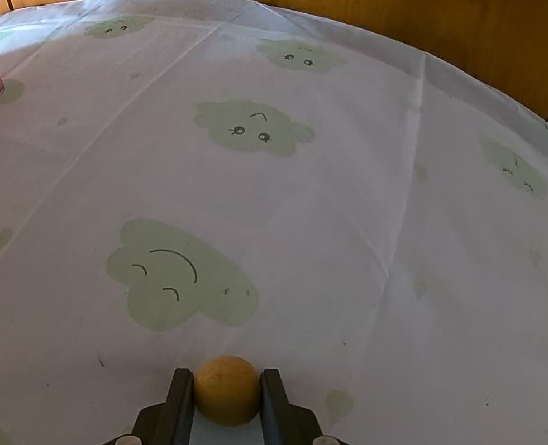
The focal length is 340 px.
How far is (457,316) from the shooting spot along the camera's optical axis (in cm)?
13.7

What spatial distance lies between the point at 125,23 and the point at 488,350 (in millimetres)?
357

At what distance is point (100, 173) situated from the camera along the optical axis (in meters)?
0.157

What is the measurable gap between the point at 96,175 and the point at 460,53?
1.085ft

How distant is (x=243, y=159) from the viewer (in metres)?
0.171

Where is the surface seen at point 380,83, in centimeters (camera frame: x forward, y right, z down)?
(22.7, 7.9, -10.3)

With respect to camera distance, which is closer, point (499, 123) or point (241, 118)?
point (241, 118)

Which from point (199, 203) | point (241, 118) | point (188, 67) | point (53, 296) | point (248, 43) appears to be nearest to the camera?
point (53, 296)

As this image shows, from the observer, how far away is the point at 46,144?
166mm

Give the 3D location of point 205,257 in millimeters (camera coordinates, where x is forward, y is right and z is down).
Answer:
(139, -28, 14)

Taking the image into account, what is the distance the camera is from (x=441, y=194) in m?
0.175

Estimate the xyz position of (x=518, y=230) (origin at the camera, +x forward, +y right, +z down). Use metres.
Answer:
(0.173, 0.151, -0.004)

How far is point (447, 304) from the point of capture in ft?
0.460

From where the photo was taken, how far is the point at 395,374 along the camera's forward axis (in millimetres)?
120

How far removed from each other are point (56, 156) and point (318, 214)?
0.144 meters

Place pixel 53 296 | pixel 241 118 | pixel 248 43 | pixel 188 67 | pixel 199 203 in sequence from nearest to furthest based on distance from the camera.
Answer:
1. pixel 53 296
2. pixel 199 203
3. pixel 241 118
4. pixel 188 67
5. pixel 248 43

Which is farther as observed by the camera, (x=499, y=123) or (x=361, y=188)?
(x=499, y=123)

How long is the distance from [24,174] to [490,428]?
26.7 cm

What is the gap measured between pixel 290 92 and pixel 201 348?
161mm

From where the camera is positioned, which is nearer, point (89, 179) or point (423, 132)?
point (89, 179)

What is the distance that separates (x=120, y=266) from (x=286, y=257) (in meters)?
0.069

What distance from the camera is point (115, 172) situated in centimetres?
15.9

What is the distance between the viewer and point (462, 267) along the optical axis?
15.2cm
